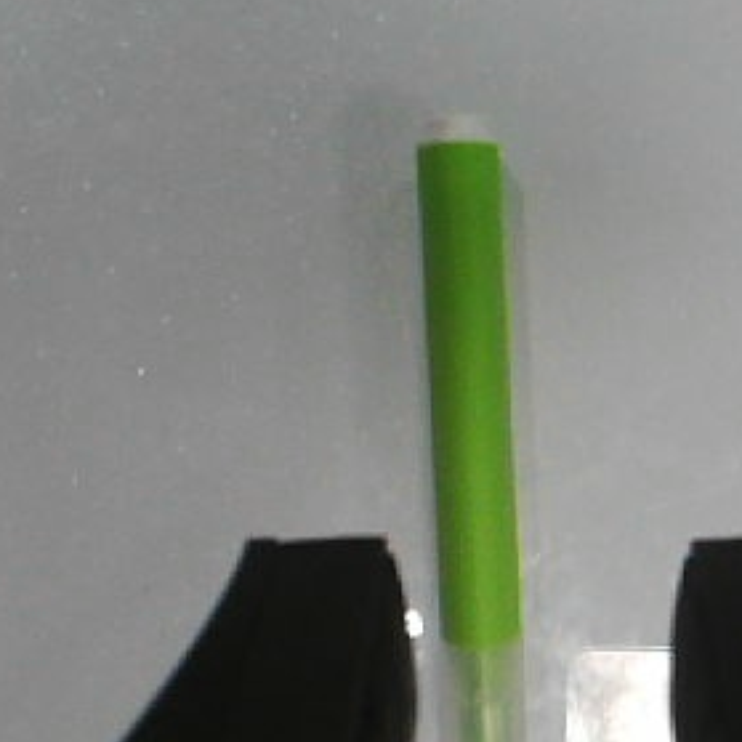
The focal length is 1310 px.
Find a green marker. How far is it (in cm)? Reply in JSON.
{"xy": [461, 200], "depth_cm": 24.0}
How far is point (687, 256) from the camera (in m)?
0.257
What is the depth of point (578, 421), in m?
0.256
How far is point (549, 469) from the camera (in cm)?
25.5
